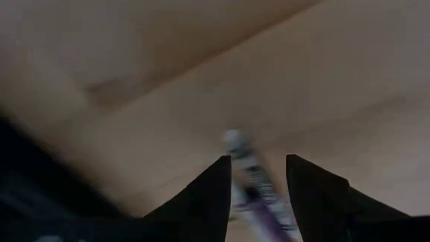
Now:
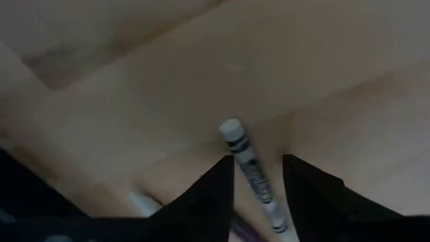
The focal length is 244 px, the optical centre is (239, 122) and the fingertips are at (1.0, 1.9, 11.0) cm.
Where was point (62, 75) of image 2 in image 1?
[115, 100]
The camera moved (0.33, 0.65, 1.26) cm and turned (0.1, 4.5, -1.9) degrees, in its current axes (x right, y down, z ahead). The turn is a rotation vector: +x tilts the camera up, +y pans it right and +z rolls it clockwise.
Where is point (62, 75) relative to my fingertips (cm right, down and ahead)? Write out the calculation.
In image 1: (115, 100)
Lens distortion: small
With the camera's turn undone = (115, 100) rotated by (-0.1, -4.5, 1.9) degrees = (91, 95)
Shift in x = 91 - 62 = 29 px
Pixels from centre = 91 - 239 = -148 px
Depth = (focal length * move right - pixels from centre * move ahead) / shift = (244 * 0.33 - (-148) * 1.26) / 29 = (80.52 - (-186.48)) / 29 = 267 / 29 = 9.2 cm
Right of the camera ≈ -6.8 cm
Down from the camera ≈ -1.8 cm
From the fingertips = (right, down, depth) - fingertips = (-6.8, -1.8, 9.2) - (1.0, 1.9, 11.0) = (-7.8, -3.7, -1.8) cm
Between the fingers? no
